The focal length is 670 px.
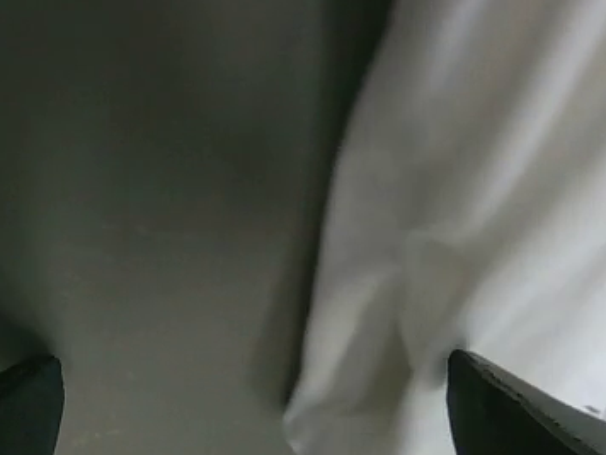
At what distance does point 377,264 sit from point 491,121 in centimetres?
4.1

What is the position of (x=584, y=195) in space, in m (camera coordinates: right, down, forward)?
(0.065, -0.007, 0.160)

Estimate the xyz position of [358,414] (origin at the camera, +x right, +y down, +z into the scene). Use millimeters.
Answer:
(15, 50, 174)

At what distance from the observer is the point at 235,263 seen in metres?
0.161

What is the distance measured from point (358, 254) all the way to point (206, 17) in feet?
0.212

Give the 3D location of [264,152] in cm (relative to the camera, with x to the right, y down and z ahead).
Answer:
(-0.9, -1.6, 14.7)

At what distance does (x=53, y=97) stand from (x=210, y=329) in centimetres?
7.4

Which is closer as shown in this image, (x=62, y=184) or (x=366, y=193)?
(x=62, y=184)

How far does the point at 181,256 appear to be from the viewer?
0.496ft

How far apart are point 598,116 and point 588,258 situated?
3.7 centimetres

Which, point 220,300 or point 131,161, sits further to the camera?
point 220,300

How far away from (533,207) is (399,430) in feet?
0.205

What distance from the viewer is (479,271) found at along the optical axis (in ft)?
0.512

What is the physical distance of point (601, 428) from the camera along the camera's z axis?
0.328 ft

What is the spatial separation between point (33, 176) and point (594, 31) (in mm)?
115

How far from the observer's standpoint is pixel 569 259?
16.7 centimetres

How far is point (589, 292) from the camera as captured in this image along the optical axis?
179 millimetres

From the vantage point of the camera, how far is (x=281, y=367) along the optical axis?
19.2 cm

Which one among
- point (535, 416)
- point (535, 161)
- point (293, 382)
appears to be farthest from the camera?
point (293, 382)

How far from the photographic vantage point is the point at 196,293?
159mm

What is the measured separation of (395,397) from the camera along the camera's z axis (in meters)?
0.167

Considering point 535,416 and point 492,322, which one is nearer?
point 535,416

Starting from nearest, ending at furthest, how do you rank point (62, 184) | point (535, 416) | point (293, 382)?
1. point (535, 416)
2. point (62, 184)
3. point (293, 382)
